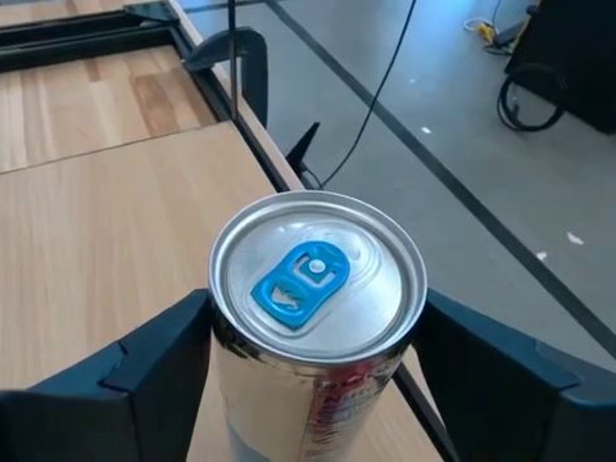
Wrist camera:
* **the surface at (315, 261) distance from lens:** 103 millimeters
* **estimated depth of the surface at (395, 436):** 208 millimeters
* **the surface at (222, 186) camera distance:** 304 millimeters
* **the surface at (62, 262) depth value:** 249 millimeters
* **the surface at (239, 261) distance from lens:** 102 millimeters
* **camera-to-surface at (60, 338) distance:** 219 millimeters
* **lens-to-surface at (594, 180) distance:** 1770 millimeters
